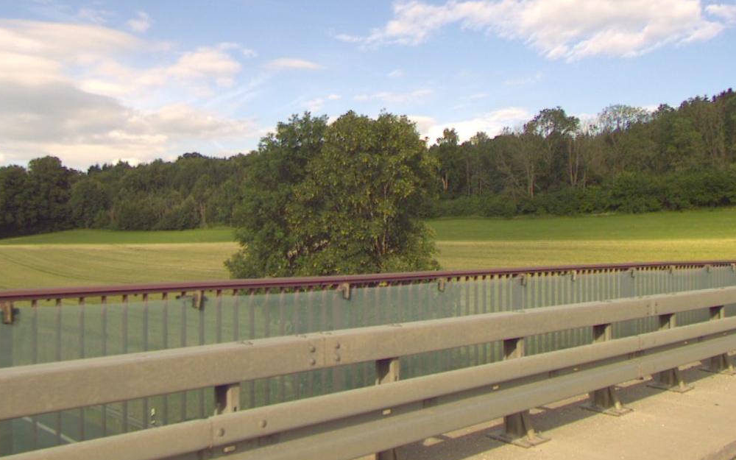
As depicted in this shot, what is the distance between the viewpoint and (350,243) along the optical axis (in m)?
32.0

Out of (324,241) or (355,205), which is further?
(324,241)

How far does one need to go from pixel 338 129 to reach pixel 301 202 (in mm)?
3708

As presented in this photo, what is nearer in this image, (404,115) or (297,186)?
(297,186)

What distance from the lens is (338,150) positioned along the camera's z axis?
32472 mm

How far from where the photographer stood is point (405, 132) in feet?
110

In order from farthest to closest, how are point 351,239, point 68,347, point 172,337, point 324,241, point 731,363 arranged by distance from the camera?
point 172,337, point 68,347, point 324,241, point 351,239, point 731,363

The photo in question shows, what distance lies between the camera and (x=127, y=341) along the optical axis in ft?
175

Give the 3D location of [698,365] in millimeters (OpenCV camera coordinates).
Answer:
(3337, 1335, 8192)

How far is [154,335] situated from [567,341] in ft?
167

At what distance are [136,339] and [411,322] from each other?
50.8 metres

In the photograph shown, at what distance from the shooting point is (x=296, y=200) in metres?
33.9

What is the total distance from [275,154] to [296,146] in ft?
4.50

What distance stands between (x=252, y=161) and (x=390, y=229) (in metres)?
7.90

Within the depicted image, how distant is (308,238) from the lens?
37721 mm

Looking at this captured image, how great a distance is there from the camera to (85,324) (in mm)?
59951

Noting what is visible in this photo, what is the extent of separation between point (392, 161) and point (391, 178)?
60.7 inches

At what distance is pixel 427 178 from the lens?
35580 millimetres

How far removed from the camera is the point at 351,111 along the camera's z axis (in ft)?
112

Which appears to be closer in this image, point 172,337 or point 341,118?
point 341,118

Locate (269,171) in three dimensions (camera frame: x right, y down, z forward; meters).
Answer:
(-4.86, -2.83, 35.90)

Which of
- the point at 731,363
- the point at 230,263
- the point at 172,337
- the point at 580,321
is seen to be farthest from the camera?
the point at 172,337

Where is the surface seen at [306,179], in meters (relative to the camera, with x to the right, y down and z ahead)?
(-2.82, -2.22, 33.38)
